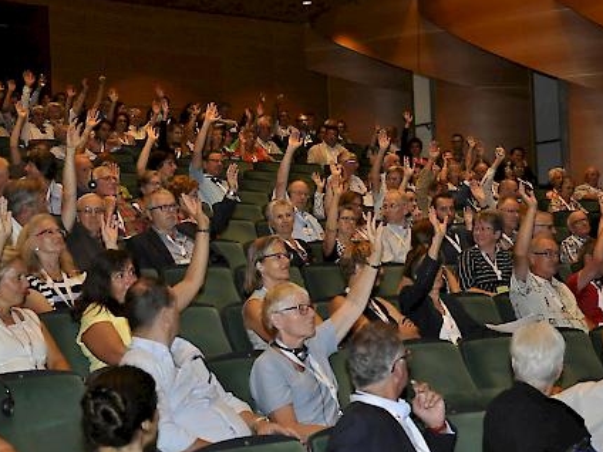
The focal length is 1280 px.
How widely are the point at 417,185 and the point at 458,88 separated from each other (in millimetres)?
5866

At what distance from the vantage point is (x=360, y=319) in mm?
5900

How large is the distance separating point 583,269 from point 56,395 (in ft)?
12.9

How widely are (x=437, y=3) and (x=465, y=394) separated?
11.5 meters

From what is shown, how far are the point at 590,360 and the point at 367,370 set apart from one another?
269 centimetres

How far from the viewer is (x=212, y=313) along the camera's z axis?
5.70 meters

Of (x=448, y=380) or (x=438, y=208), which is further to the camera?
(x=438, y=208)

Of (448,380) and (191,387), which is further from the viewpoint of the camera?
(448,380)

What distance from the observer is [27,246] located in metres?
5.29

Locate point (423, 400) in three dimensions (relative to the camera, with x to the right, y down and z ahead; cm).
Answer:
(36, 52, 381)

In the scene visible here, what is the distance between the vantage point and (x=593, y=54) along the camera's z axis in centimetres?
1426

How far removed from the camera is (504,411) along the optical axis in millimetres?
3737

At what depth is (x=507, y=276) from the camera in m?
7.29

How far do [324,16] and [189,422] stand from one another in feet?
47.6

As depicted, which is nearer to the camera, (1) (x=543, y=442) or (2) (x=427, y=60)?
(1) (x=543, y=442)

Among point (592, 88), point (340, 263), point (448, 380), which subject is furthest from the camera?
point (592, 88)

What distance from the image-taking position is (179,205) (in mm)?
7816

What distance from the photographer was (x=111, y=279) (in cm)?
475

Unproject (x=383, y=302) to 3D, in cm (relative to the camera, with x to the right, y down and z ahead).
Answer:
(40, 37, 624)

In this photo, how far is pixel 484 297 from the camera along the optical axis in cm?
671

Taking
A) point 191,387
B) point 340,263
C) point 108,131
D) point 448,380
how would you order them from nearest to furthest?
point 191,387, point 448,380, point 340,263, point 108,131

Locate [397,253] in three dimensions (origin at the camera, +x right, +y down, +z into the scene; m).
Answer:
(0.62, 0.18, 8.24)

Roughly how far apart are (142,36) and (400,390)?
15.4 meters
